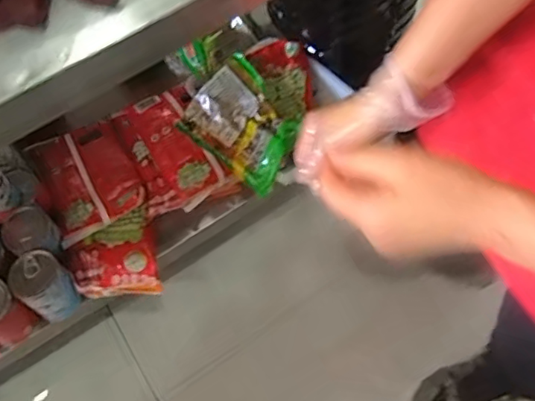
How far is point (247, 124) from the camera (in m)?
0.897
